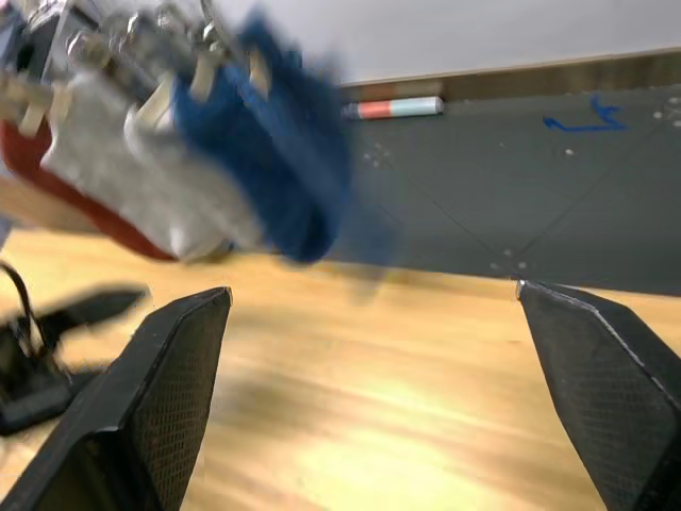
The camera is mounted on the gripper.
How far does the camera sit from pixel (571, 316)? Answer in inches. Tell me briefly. About 3.2in from the camera.
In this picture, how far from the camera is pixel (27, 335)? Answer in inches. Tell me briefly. 9.7in, roughly.
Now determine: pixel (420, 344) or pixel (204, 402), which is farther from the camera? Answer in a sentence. It would be pixel (420, 344).
